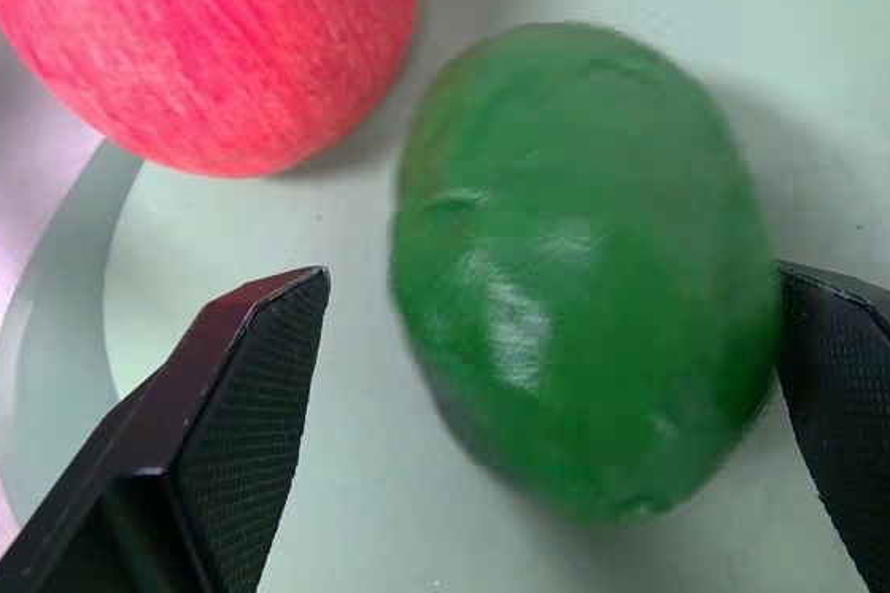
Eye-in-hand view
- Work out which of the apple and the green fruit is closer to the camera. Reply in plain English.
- That would be the green fruit.
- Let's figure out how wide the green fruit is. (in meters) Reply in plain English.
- 0.051 metres
